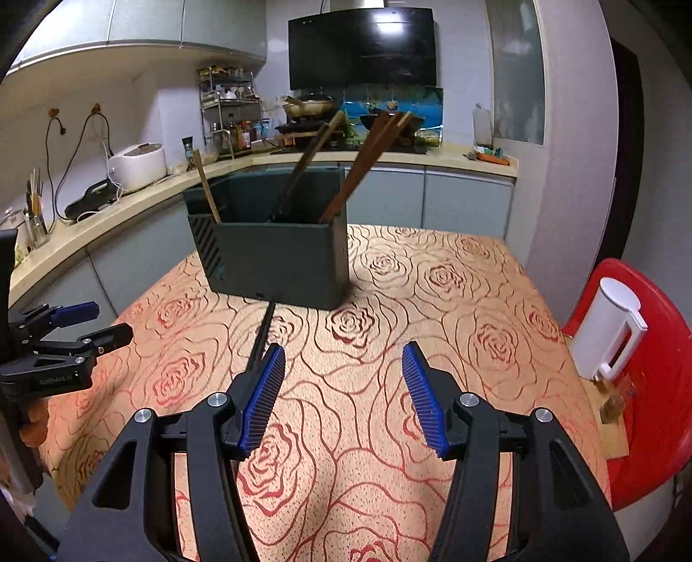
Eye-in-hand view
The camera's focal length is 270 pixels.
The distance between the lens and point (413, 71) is 1.052 m.
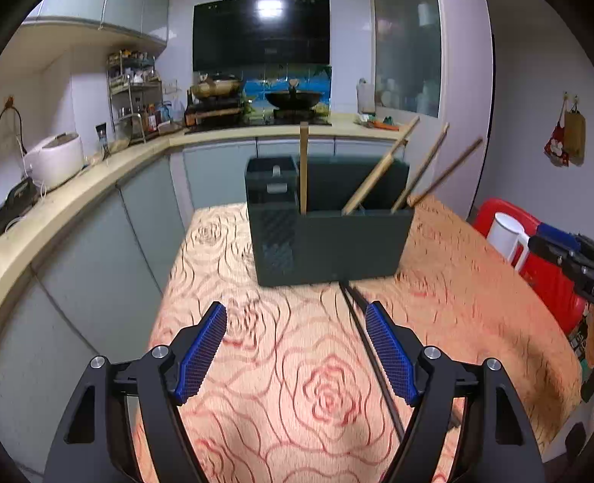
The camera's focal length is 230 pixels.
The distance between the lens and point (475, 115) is 0.696 m.
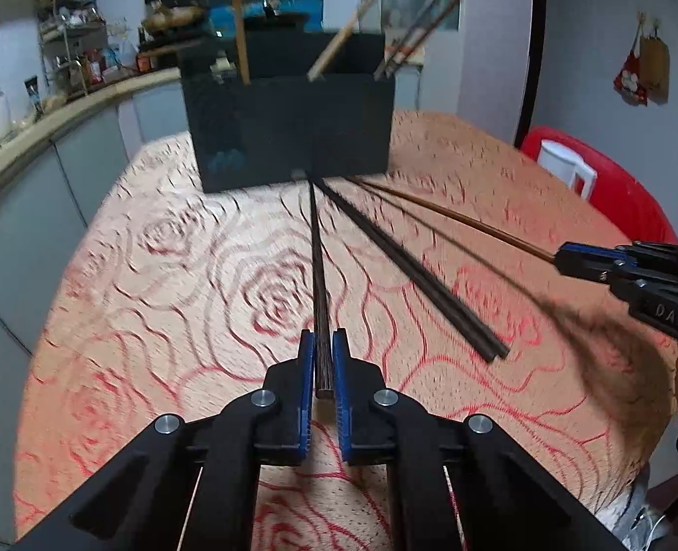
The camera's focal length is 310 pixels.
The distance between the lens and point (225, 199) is 0.288 m.
